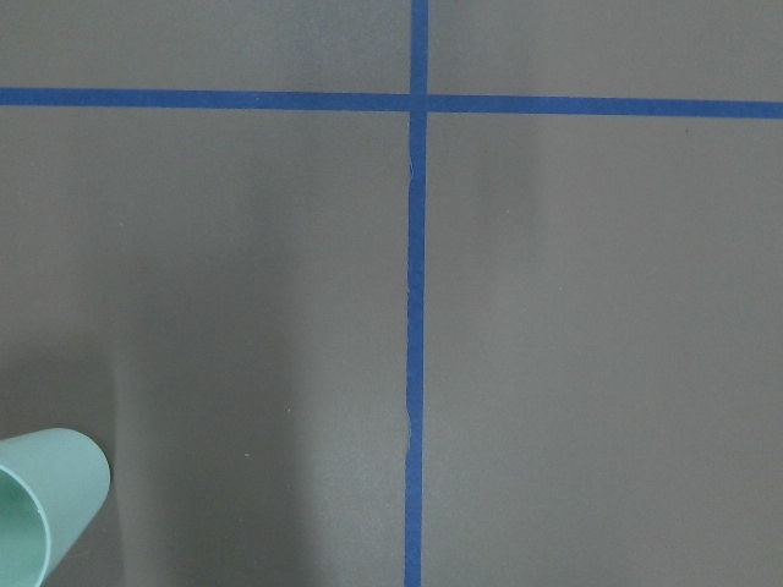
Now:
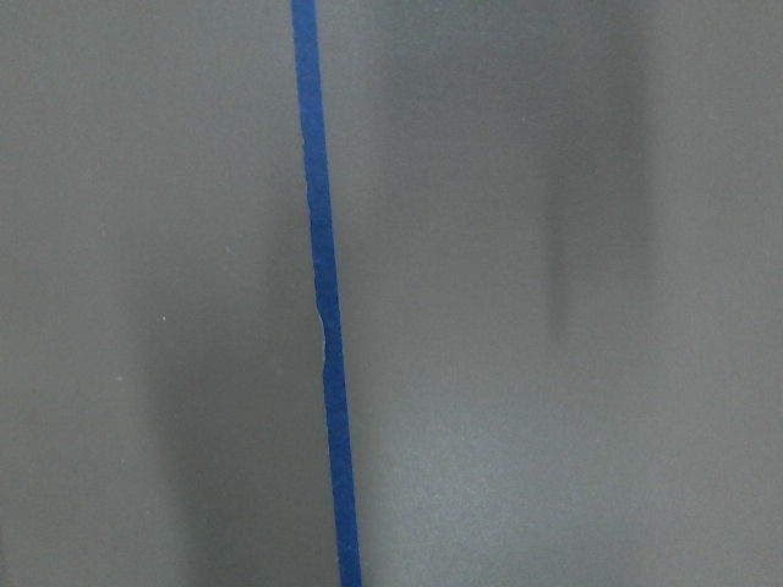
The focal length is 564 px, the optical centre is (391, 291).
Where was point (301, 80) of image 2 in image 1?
[409, 247]
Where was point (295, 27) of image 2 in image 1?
[408, 211]
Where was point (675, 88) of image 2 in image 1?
[657, 277]
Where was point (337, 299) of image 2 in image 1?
[419, 402]
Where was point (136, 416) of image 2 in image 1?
[254, 484]
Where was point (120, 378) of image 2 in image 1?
[245, 454]
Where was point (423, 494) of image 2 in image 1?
[470, 551]
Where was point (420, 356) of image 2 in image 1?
[476, 447]
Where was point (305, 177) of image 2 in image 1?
[405, 314]
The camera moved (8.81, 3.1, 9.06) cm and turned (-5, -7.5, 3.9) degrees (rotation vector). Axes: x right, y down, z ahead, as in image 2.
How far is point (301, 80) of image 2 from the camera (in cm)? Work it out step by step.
In image 1: (409, 247)
Lens distortion: small
Corrected for the turn = (409, 247) rotated by (5, 7.5, -3.9) degrees = (479, 192)
Parallax in x = 479 − 301 = 178 px
Pixels from centre = 479 − 391 = 88 px
Depth = (focal length × move right − pixels from centre × move ahead) / parallax = (564 × 8.81 − 88 × 9.06) / 178 = (4968.84 − 797.28) / 178 = 4171.56 / 178 = 23.4 cm
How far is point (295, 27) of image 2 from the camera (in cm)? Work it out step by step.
In image 1: (408, 211)
Lens distortion: small
Corrected for the turn = (408, 211) rotated by (5, 7.5, -3.9) degrees = (476, 155)
Parallax in x = 476 − 295 = 181 px
Pixels from centre = 476 − 391 = 85 px
Depth = (focal length × move right − pixels from centre × move ahead) / parallax = (564 × 8.81 − 85 × 9.06) / 181 = (4968.84 − 770.1) / 181 = 4198.74 / 181 = 23.2 cm
